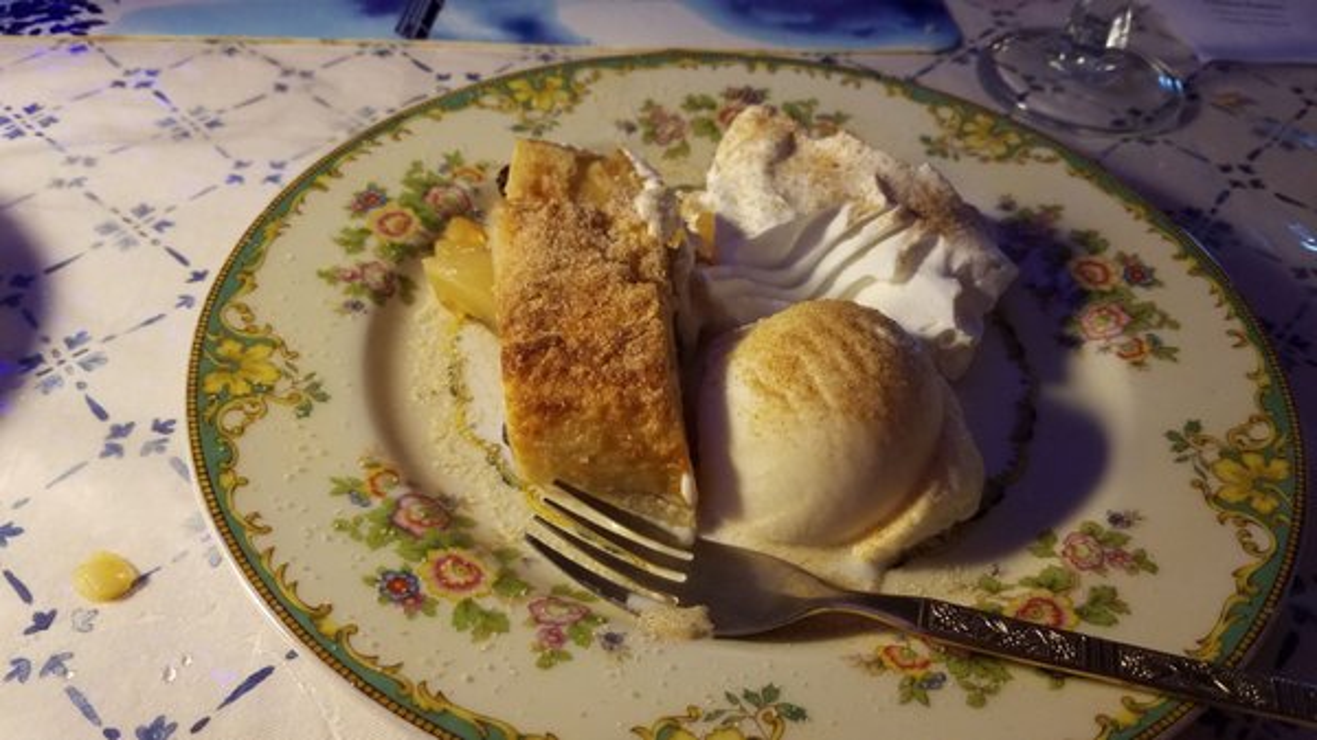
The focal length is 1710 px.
(1) What is the length of the wine glass base at 1081,84 at its widest or tallest, whichever is longer?
[A] 4.2 in
[B] 2.6 in
[C] 6.7 in
Solution: B
